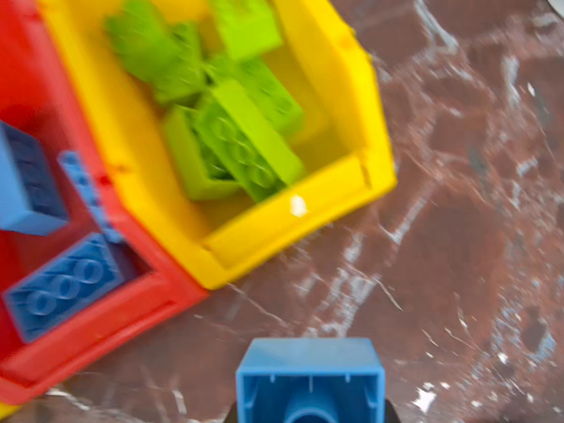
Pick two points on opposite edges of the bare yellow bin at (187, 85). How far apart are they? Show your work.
Real size ≈ 12.0 cm
Endpoints: (94, 135), (332, 8)
Size in pixels = √((332 − 94)² + (135 − 8)²) = 270 px
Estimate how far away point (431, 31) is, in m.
0.238
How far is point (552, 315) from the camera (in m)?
0.208
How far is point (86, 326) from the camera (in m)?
0.181
